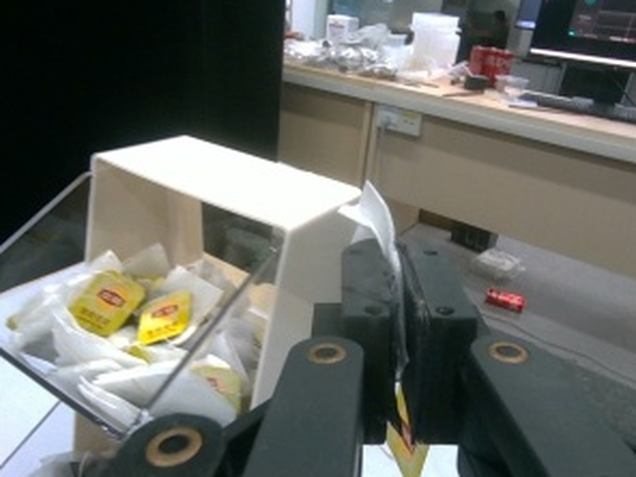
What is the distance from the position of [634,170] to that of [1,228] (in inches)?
63.50

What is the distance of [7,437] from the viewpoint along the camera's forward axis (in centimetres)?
39.0

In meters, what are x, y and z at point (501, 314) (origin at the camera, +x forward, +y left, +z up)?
(1.670, -0.674, -0.279)

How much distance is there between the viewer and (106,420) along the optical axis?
0.629 ft

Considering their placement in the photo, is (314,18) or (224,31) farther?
(314,18)

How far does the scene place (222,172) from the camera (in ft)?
0.82

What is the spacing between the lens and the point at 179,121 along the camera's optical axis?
4.456 feet

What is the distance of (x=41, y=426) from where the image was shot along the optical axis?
1.313ft

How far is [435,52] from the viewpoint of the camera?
1760 mm

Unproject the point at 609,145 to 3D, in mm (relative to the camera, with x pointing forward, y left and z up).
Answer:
(1235, -800, 257)

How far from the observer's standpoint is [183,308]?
0.25 meters

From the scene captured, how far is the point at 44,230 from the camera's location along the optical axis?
0.25 metres

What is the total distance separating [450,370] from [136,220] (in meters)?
0.26

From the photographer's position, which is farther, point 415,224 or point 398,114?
point 415,224

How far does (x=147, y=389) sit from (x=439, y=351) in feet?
0.50

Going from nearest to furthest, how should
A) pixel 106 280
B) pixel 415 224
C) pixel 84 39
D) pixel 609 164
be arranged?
1. pixel 106 280
2. pixel 84 39
3. pixel 609 164
4. pixel 415 224

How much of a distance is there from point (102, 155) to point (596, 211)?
56.02 inches

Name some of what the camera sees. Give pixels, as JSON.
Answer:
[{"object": "tea bag", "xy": [377, 218]}]
